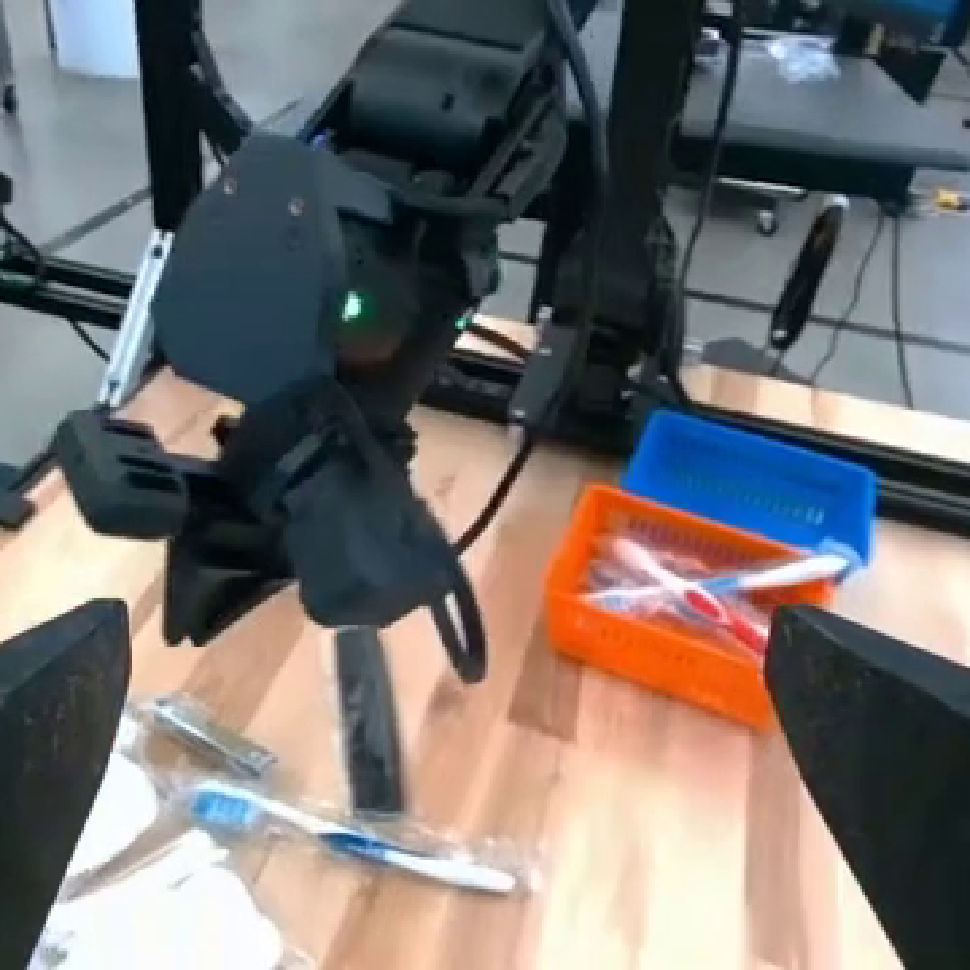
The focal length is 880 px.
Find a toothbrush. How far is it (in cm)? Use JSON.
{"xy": [227, 806], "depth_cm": 42.8}
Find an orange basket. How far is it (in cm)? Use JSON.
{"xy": [658, 650], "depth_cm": 48.7}
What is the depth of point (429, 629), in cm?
54.1
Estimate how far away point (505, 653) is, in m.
0.53
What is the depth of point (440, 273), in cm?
30.0
